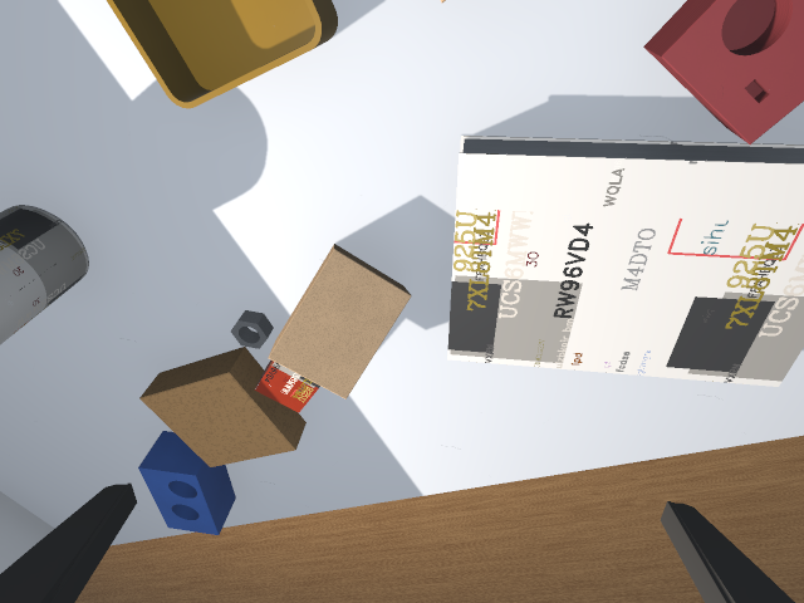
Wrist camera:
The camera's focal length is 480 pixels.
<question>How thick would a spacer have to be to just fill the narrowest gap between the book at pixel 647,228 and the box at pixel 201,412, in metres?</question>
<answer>0.164m</answer>
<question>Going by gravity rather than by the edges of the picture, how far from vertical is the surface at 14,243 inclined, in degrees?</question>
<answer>0°</answer>
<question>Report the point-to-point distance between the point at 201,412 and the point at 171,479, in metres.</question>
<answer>0.099m</answer>
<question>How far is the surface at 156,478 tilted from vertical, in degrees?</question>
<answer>90°</answer>
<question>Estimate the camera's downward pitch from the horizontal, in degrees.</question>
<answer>53°</answer>
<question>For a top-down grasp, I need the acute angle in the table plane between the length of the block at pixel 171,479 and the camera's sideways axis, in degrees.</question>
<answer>89°</answer>
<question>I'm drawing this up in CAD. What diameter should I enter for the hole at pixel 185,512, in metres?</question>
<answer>0.028m</answer>
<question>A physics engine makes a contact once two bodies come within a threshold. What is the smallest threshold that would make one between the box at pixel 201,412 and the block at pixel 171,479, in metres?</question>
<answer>0.006m</answer>
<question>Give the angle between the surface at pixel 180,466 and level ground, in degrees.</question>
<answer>89°</answer>
